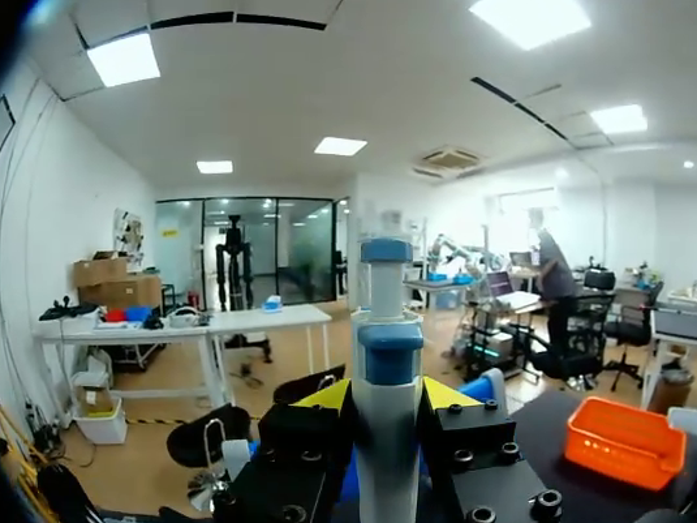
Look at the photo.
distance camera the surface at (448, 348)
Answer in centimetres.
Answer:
294.5
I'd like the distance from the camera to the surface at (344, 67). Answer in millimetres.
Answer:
1839
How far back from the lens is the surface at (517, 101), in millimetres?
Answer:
1945
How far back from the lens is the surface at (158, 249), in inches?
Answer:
187.9
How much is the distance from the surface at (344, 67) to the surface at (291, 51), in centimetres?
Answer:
46.6
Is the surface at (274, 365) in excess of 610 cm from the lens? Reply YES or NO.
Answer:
NO
